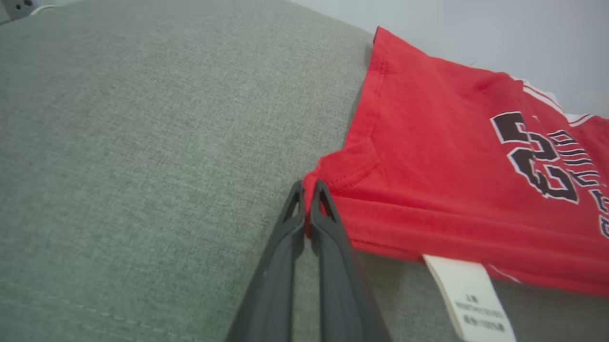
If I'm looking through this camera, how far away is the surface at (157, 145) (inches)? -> I'd estimate 5.1 in.
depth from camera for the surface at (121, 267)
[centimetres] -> Close to 9.5 cm.
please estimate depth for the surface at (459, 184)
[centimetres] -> About 16.7 cm from the camera.
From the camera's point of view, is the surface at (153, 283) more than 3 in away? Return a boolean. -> True
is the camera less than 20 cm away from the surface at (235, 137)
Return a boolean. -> True
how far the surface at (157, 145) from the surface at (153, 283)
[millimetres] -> roughly 75 mm
